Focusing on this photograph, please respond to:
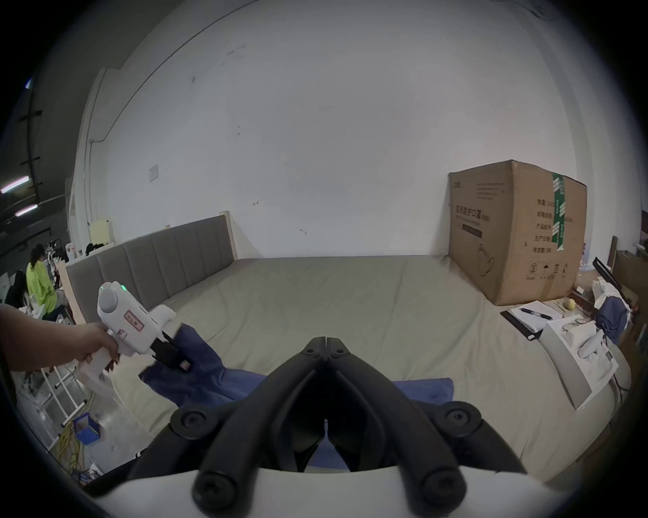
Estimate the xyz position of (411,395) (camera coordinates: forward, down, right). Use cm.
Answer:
(28.3, 26.1, 16.8)

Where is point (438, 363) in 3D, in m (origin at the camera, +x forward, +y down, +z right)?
(0.346, 0.238, 0.262)

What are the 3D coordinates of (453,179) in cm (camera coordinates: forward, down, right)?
(85.9, -44.7, 72.5)

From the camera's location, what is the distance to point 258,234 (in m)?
1.324

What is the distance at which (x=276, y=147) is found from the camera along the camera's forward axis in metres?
1.089

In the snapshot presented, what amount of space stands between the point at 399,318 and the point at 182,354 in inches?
22.14

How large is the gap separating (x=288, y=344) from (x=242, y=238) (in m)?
1.097

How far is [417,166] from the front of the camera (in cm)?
93.7

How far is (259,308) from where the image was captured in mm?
668

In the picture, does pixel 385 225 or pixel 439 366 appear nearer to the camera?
pixel 439 366

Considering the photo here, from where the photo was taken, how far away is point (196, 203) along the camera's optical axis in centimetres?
136.9

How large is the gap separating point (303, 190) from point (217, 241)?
687mm

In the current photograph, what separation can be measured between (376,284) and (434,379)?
49.3 centimetres

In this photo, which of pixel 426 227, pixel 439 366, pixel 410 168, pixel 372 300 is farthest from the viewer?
pixel 426 227

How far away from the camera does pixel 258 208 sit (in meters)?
1.258

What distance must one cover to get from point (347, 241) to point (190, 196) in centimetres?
139.7

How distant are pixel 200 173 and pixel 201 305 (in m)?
1.171

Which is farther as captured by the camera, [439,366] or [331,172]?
[331,172]

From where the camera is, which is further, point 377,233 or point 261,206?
point 261,206

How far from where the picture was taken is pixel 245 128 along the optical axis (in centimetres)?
108.4

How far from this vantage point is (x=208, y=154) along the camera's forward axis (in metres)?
1.207

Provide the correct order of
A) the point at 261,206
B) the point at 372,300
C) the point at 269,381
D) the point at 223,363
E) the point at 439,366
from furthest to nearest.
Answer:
the point at 261,206, the point at 372,300, the point at 223,363, the point at 439,366, the point at 269,381

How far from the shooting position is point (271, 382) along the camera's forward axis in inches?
2.57
